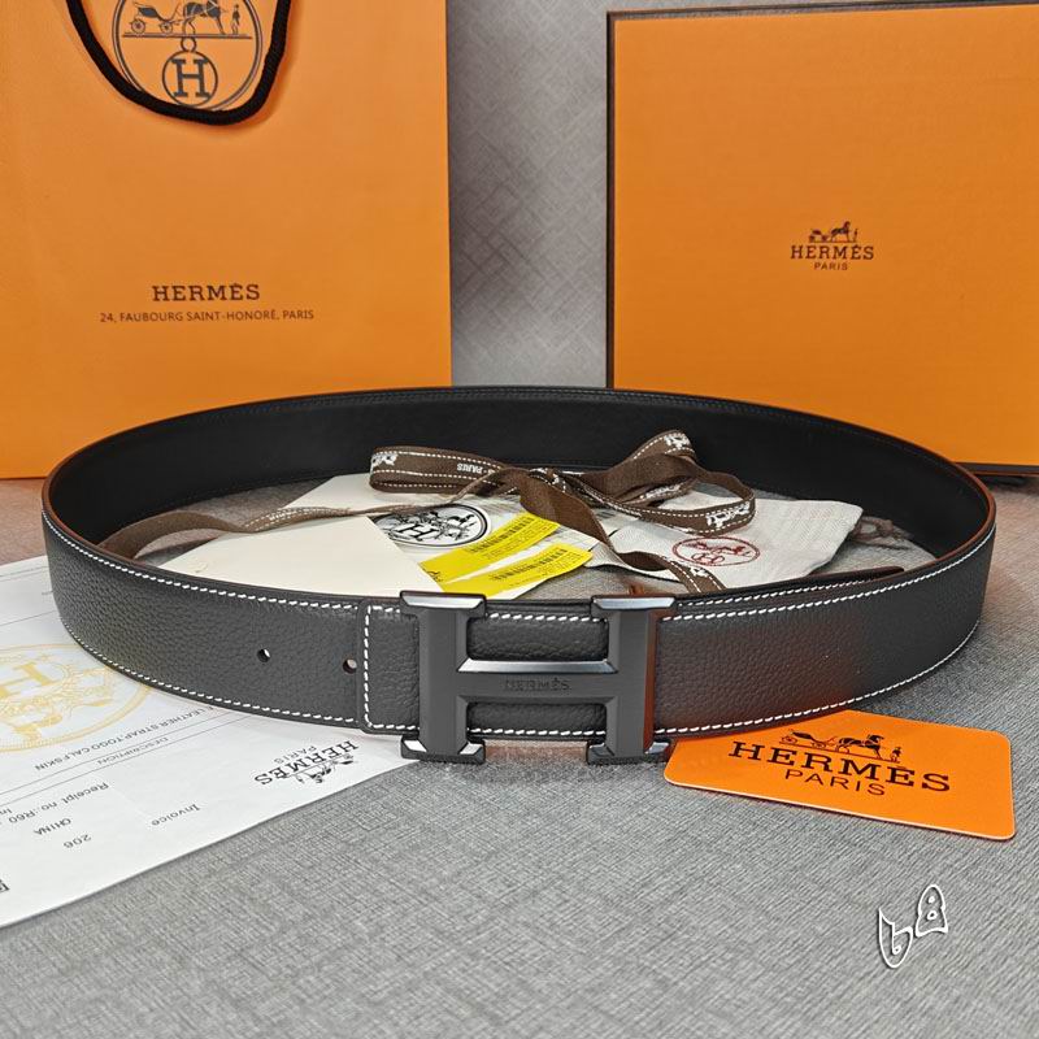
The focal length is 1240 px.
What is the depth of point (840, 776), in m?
0.34
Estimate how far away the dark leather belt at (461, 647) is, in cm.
45.9
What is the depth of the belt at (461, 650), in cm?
45.9
